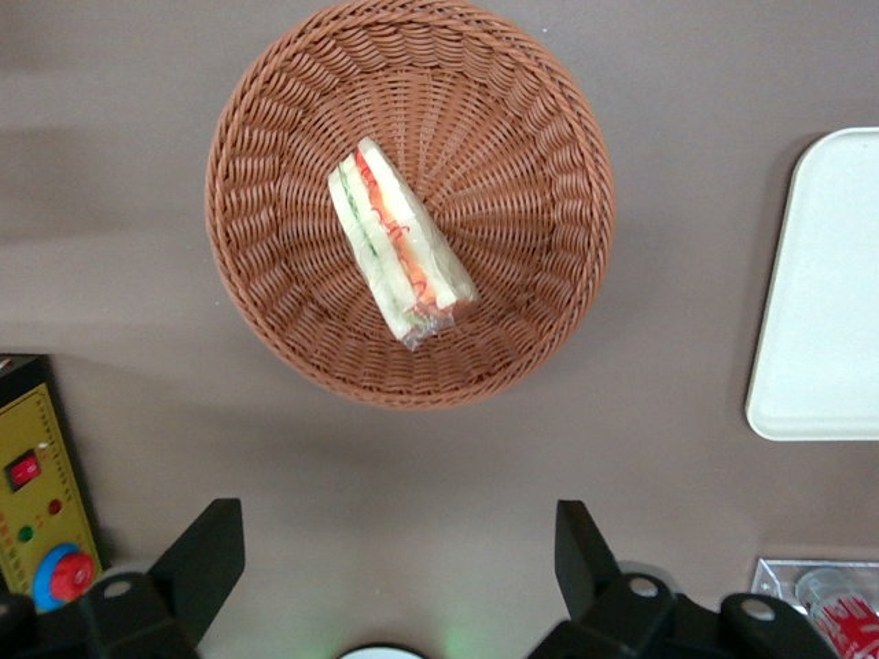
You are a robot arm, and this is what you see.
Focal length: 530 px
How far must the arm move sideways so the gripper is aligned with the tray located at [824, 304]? Right: 13.1 inches
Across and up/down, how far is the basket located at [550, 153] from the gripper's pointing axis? Right: 3.6 inches; up: 5.8 inches
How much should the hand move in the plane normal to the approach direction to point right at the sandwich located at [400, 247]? Left: 0.6 inches; up: 3.1 inches
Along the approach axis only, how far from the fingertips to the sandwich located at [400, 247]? 7.7 inches
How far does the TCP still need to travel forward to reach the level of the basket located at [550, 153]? 10.1 inches
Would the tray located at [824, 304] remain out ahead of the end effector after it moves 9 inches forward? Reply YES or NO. YES
